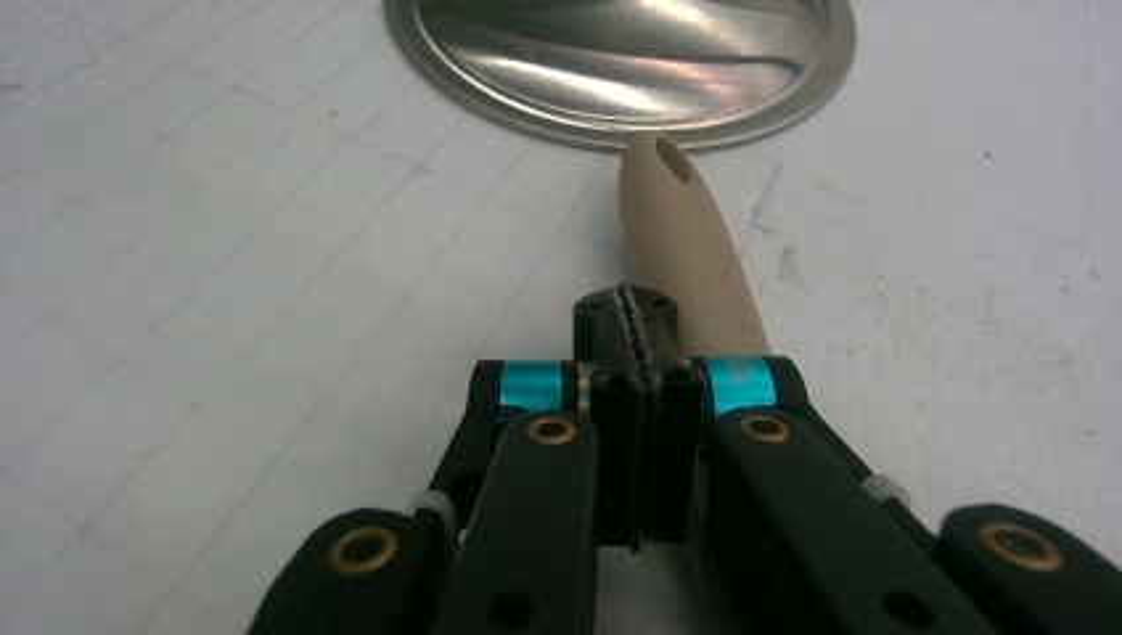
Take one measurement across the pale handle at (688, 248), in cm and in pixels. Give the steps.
Real size ~ 1.9 cm
Opposite edges: (630, 270), (727, 235)
Apparent size = sqrt((727 - 630)**2 + (270 - 235)**2) = 103 px
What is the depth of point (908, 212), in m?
0.142
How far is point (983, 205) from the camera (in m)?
0.145
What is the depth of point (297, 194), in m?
0.133
